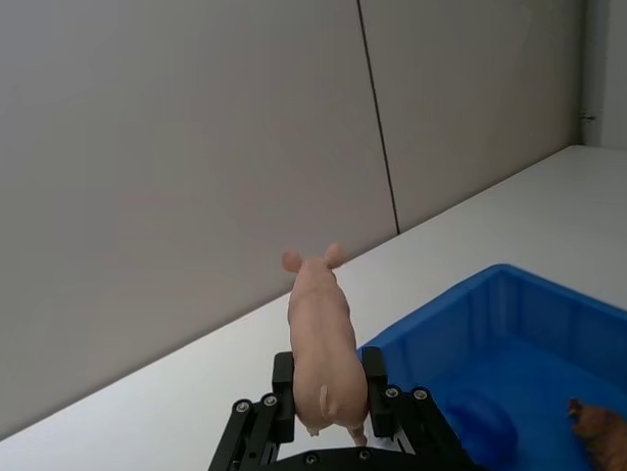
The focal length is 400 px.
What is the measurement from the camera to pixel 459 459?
0.437 ft

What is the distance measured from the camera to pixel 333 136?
0.509 m

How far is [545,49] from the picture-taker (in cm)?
65.0

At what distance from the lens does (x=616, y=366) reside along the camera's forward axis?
0.289 m

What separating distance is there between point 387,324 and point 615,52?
23.37 inches

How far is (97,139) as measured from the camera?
15.05 inches

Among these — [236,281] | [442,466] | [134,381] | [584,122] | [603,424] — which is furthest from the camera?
[584,122]

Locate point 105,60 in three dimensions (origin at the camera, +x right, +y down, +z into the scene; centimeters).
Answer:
(-19.3, -16.2, 36.9)

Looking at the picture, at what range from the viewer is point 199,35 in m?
0.402

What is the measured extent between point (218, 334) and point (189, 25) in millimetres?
335

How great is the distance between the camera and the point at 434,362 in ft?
1.103

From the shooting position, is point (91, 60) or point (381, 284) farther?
point (381, 284)

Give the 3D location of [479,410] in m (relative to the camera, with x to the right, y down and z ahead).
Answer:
(0.109, 0.115, 0.263)

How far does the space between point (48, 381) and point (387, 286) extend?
382 millimetres

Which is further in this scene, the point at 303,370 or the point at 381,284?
the point at 381,284

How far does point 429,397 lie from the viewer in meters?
0.155

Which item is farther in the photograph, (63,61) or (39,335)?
(39,335)

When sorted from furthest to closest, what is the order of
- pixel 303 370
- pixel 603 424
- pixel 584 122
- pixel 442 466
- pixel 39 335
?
1. pixel 584 122
2. pixel 39 335
3. pixel 603 424
4. pixel 303 370
5. pixel 442 466

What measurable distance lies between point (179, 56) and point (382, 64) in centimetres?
25.6

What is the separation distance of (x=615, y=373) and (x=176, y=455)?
1.156ft

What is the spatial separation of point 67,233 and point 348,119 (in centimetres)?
34.3

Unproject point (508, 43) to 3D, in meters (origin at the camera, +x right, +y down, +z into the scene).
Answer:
(0.299, -0.295, 0.607)

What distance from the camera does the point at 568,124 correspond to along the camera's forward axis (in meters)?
0.735
